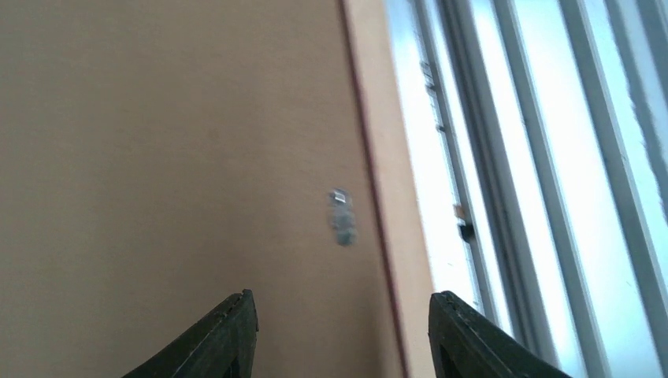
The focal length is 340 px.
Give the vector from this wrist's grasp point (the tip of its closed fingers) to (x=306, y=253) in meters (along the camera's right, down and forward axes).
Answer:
(-0.014, -0.007, 0.051)

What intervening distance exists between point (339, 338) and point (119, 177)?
0.396ft

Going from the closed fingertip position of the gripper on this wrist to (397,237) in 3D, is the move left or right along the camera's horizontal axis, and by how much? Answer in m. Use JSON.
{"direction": "right", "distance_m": 0.023}

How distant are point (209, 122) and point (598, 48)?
176mm

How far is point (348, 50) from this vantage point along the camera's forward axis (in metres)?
0.15

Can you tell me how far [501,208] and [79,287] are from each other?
0.633ft

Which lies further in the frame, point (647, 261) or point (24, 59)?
point (24, 59)

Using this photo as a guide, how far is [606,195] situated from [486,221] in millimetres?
49

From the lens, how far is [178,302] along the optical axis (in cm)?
14.6

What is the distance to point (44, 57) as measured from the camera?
0.16 meters

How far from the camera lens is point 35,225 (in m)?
0.15

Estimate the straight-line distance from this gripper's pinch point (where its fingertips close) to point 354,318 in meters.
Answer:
0.05

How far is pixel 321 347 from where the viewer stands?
0.467ft

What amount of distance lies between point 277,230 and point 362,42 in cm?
9.2

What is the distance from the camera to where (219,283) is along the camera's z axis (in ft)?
0.48

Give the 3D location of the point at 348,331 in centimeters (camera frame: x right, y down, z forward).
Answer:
(0.5, 6.0, 14.3)

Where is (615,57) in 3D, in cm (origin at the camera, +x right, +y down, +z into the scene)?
(12.4, -5.7, 14.9)

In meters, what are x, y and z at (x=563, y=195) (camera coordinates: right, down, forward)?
(0.098, 0.003, 0.145)

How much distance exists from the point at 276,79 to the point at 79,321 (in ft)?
0.45

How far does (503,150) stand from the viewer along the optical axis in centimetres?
15.0

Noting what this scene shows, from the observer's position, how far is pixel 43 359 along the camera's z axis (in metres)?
0.15

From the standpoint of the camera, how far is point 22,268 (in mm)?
151

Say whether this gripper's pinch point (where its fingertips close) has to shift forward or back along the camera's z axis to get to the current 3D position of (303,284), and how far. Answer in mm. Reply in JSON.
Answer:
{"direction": "forward", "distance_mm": 50}
